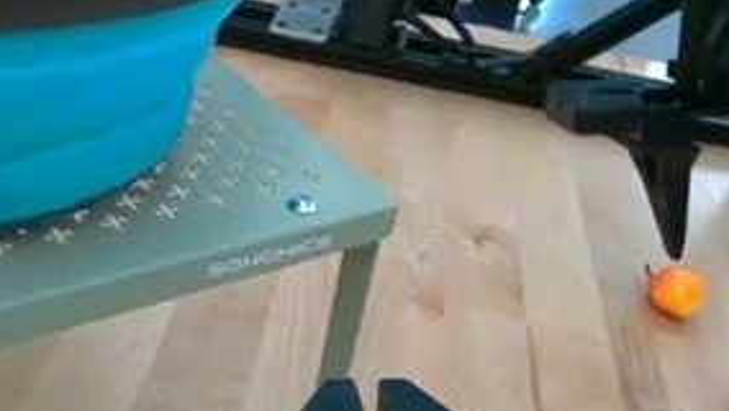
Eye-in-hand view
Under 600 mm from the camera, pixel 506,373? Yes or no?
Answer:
yes
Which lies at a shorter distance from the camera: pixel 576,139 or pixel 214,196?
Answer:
pixel 214,196
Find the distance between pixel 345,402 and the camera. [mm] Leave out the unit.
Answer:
98
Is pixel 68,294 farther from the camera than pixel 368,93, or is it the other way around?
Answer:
pixel 368,93
